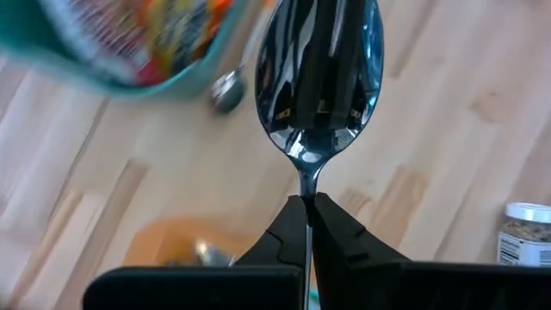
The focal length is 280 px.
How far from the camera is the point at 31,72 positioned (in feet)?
0.937

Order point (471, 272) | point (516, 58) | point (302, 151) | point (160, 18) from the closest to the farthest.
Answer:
1. point (471, 272)
2. point (302, 151)
3. point (160, 18)
4. point (516, 58)

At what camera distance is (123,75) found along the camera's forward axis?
21.2 cm

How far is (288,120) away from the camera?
0.329 ft

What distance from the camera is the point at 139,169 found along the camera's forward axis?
295 millimetres

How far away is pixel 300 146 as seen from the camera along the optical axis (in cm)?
10.2

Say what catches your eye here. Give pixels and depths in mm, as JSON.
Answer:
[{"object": "spoon", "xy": [320, 73], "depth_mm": 94}]

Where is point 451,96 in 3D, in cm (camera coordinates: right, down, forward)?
(19.5, -6.8, 31.0)

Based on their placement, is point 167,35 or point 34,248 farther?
point 34,248

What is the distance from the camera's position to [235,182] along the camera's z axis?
30.0 centimetres

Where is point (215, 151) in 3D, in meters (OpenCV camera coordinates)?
(-0.066, -0.007, 0.298)

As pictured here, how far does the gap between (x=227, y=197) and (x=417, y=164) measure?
0.213 m

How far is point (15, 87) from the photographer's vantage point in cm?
28.5

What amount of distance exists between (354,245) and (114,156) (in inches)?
11.69

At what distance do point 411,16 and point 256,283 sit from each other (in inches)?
13.95

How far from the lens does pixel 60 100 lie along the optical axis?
0.945 ft

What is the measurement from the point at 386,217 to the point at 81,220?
331 millimetres
